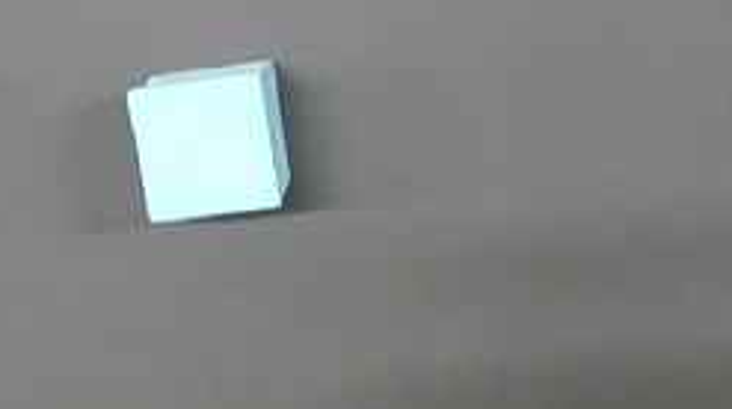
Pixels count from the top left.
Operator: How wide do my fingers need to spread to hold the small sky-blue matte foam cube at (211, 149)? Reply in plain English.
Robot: The breadth of the small sky-blue matte foam cube at (211, 149) is about 6.4 cm.
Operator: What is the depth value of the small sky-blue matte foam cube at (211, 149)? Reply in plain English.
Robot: The distance from the camera to the small sky-blue matte foam cube at (211, 149) comes out to 49.5 cm.
